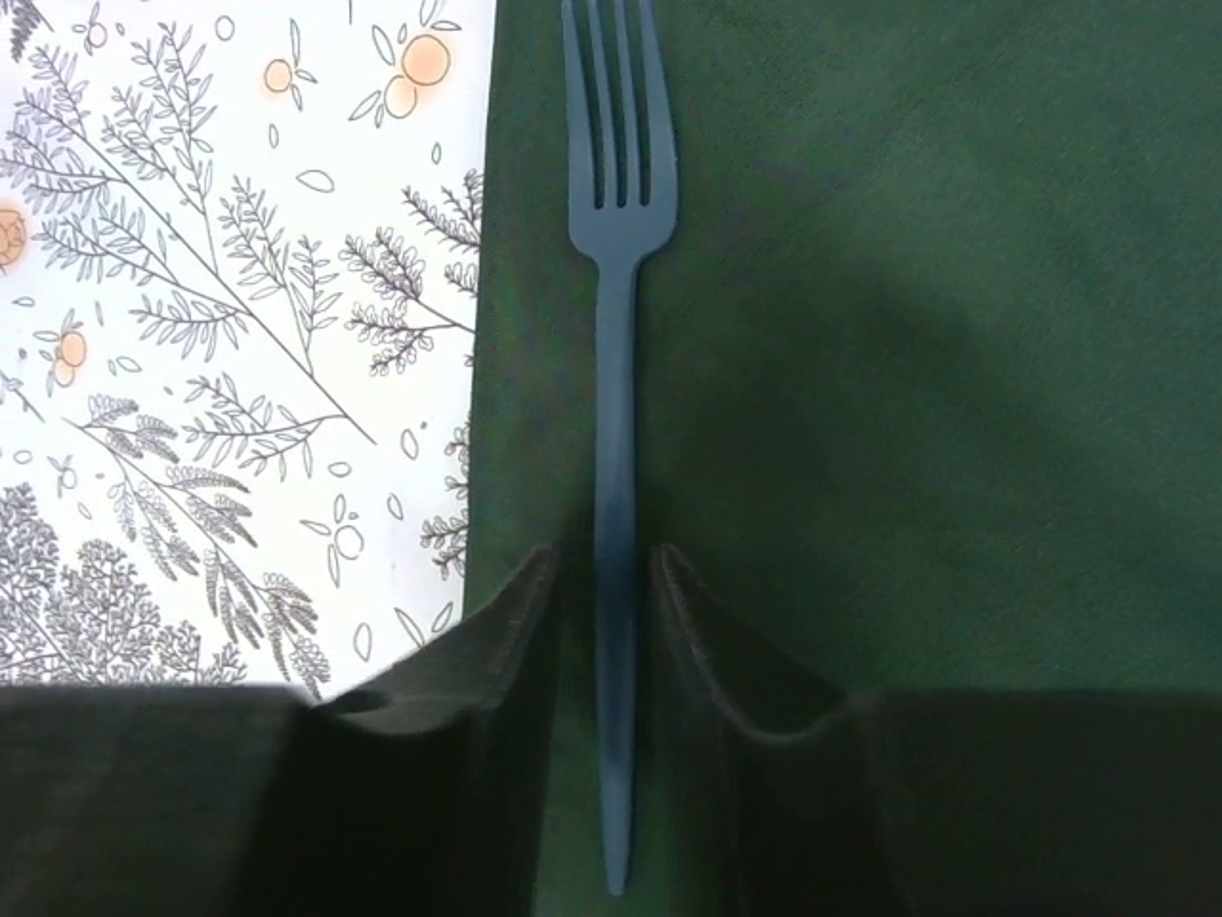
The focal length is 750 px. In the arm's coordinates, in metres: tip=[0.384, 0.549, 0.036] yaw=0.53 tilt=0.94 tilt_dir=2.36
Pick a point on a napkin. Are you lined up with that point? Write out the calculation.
Napkin: pixel (930, 310)
Going straight down, the gripper lands at: (612, 560)
Offset right in the image ≈ 0.061 m
Offset up in the image ≈ 0.047 m
Image right, in the arm's axes = (cos(yaw), sin(yaw)) = (cos(0.53), sin(0.53)) = (0.863, 0.506)
Image up, in the arm's axes = (-sin(yaw), cos(yaw)) = (-0.506, 0.863)
Move = offset right · image right + offset up · image up = 0.061 · (0.863, 0.506) + 0.047 · (-0.506, 0.863) = (0.029, 0.071) m
Goal = tip + move = (0.384, 0.549) + (0.029, 0.071) = (0.413, 0.620) m
Length of the move = √(0.029² + 0.071²) = 0.077 m
Lined up (within 0.02 m)? 0.077 ≥ 0.02, so no
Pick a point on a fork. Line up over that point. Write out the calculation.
Fork: pixel (621, 201)
Going straight down, the gripper lands at: (612, 560)
Offset right in the image ≈ 0.003 m
Offset up in the image ≈ 0.072 m
Image right, in the arm's axes = (cos(yaw), sin(yaw)) = (cos(0.53), sin(0.53)) = (0.863, 0.506)
Image up, in the arm's axes = (-sin(yaw), cos(yaw)) = (-0.506, 0.863)
Move = offset right · image right + offset up · image up = 0.003 · (0.863, 0.506) + 0.072 · (-0.506, 0.863) = (-0.034, 0.064) m
Goal = tip + move = (0.384, 0.549) + (-0.034, 0.064) = (0.350, 0.613) m
Length of the move = √((-0.034)² + 0.064²) = 0.072 m
Lined up to begin with (within 0.02 m)? 0.072 ≥ 0.02, so no
